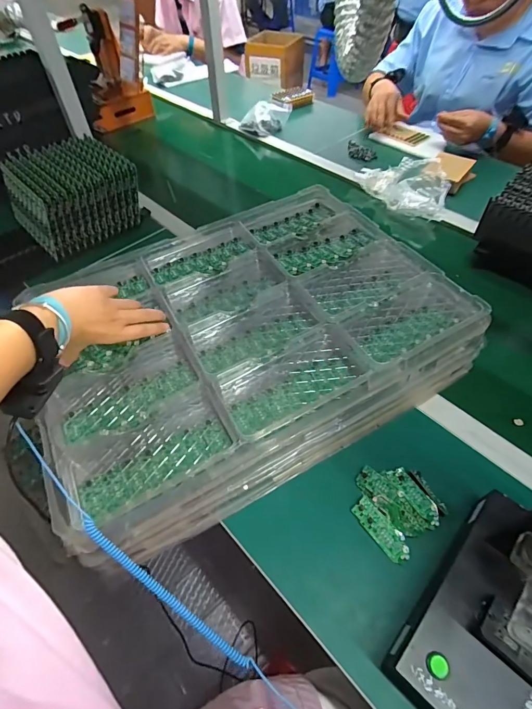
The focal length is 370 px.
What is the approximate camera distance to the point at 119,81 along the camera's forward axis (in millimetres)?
1155

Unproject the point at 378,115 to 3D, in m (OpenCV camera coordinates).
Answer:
(0.315, -0.671, 1.041)

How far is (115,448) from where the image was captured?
0.417m

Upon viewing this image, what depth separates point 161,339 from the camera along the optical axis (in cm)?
50.2

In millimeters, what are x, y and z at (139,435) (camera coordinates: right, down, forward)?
(-145, 93, 424)

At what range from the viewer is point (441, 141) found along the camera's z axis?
105.7 cm

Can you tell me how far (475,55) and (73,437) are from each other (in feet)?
4.450

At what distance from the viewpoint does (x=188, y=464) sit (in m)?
0.404

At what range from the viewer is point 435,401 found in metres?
0.540

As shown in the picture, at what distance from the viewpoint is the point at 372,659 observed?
361 millimetres

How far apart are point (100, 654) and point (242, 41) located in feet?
7.079

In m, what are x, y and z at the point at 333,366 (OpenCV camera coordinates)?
(0.087, 0.016, 0.473)

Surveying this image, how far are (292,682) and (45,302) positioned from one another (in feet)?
1.915

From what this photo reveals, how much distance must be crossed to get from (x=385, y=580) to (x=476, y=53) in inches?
51.91

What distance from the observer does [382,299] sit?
523mm

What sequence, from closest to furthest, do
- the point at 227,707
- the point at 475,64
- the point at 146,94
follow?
the point at 227,707 < the point at 475,64 < the point at 146,94

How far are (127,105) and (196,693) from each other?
5.110ft

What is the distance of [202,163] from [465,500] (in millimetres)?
1266

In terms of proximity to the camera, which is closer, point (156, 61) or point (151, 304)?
point (151, 304)

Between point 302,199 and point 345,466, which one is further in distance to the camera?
point 302,199

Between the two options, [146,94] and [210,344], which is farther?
[146,94]

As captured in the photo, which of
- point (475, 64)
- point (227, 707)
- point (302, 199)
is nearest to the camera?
point (227, 707)

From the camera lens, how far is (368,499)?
44.3cm
